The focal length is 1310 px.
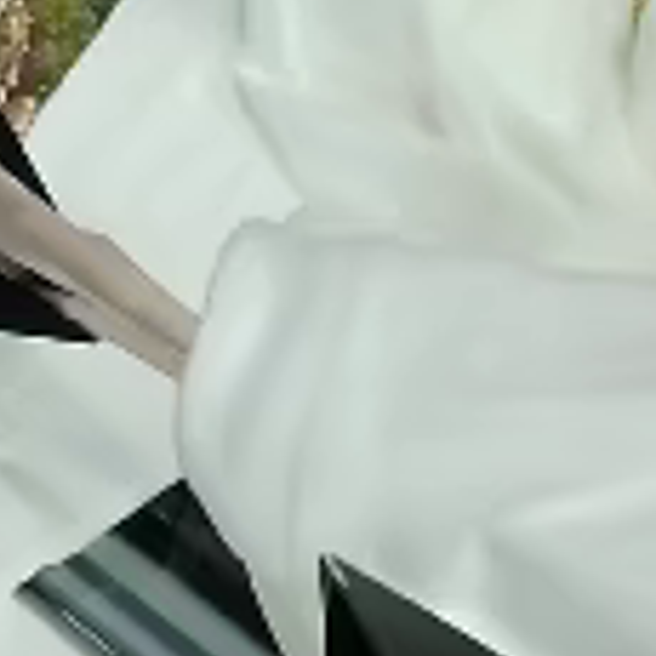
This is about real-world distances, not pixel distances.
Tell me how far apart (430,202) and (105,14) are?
156 millimetres

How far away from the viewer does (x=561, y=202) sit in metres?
0.447

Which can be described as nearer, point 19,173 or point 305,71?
point 19,173

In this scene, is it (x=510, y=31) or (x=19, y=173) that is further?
(x=510, y=31)

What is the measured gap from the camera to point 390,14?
1.529 ft

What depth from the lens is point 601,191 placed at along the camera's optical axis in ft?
1.448

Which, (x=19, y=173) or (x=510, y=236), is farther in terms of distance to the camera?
(x=510, y=236)

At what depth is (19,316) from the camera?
0.990 feet

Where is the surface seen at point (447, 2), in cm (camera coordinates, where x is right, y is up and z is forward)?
(3.8, 10.6, 45.5)

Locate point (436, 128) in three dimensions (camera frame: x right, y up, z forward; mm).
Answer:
(36, 67, 464)

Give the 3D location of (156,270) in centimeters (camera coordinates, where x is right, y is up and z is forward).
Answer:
(-6.6, 2.2, 50.5)

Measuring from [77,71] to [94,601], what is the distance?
0.694 feet

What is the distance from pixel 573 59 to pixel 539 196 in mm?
44

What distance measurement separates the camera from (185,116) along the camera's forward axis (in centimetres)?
50.6

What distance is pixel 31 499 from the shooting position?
0.517m

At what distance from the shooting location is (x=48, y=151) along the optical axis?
52.4 cm

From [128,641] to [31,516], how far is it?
0.213 ft

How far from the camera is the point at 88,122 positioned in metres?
0.520

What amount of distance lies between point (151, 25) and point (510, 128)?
0.494 ft

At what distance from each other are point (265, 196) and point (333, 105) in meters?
0.041

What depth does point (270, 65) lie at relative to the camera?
491mm
